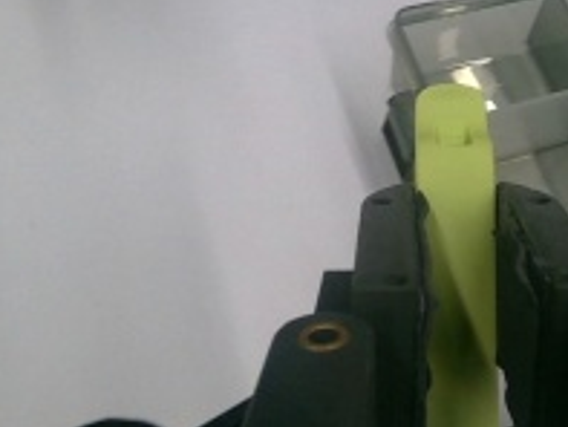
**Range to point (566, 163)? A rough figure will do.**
About 23 cm.

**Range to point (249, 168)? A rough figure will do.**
About 24 cm.

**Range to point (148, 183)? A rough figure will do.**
About 24 cm.

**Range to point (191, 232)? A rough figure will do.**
About 24 cm.

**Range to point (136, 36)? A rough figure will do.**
About 27 cm.

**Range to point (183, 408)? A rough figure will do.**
About 21 cm.

